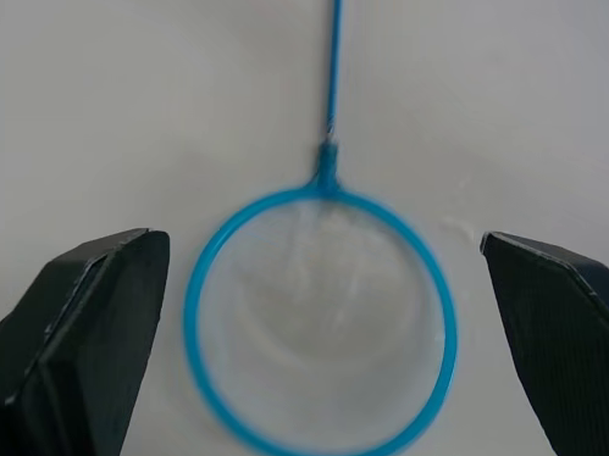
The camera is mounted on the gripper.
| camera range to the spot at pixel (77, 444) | 6.4 cm. |
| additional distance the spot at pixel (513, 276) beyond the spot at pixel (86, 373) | 2.2 cm. |
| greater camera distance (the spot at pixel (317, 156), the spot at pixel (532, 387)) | The spot at pixel (317, 156). |
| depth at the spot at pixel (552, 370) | 7.7 cm. |
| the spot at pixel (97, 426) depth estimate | 6.7 cm. |
